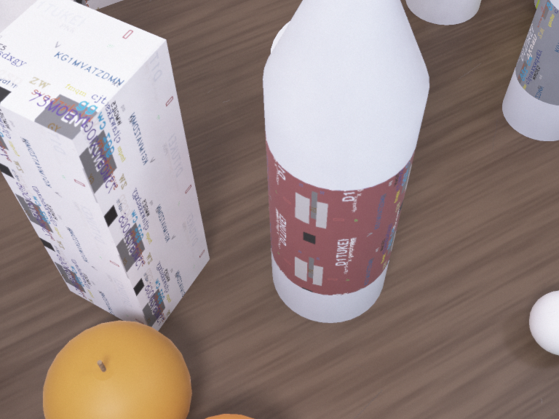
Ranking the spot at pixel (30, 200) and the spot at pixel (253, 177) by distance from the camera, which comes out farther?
spot at pixel (253, 177)
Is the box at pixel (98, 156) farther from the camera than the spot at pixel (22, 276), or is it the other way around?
spot at pixel (22, 276)
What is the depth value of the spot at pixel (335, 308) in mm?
439
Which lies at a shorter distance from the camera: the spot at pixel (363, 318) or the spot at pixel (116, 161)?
spot at pixel (116, 161)
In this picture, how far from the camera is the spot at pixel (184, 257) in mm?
442
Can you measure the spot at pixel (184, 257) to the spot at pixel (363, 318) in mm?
123
